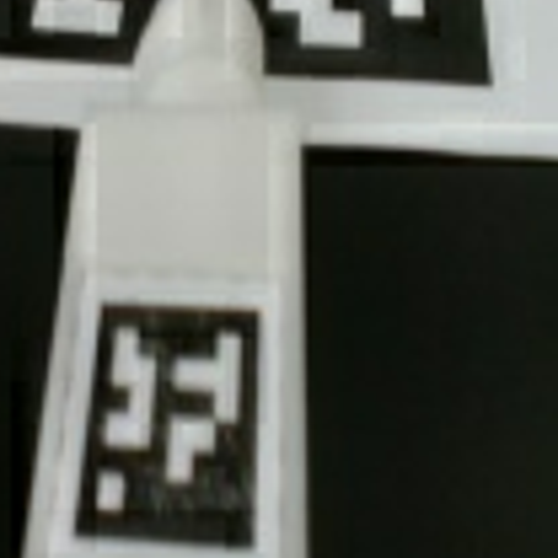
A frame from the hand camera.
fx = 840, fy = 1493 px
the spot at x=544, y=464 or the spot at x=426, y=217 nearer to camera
Between the spot at x=544, y=464 and the spot at x=426, y=217, the one more in the foreground is the spot at x=544, y=464.
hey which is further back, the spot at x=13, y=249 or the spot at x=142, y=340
Comparing how far the spot at x=13, y=249 and the spot at x=142, y=340 are from the camera, the farther is the spot at x=13, y=249.
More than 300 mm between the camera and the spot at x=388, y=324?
no
